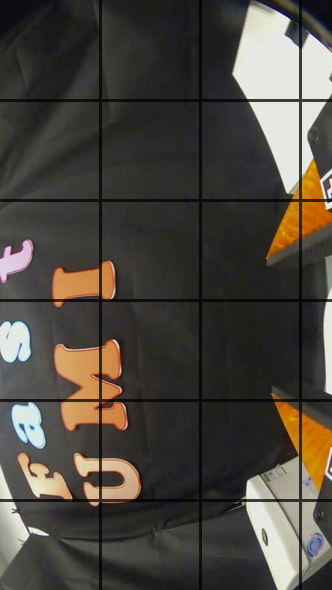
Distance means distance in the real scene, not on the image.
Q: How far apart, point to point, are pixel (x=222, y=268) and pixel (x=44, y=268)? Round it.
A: 106 cm
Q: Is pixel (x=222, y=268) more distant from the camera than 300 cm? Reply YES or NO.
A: NO
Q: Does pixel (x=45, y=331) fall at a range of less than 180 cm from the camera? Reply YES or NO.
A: YES
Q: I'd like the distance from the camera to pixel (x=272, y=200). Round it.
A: 119 cm
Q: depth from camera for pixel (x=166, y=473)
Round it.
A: 107 cm
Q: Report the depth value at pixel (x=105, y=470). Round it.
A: 105 cm
